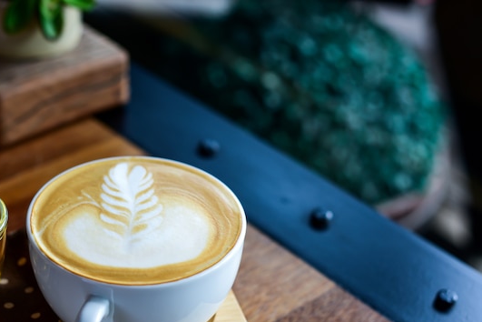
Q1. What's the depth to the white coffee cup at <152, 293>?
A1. 51.5 centimetres

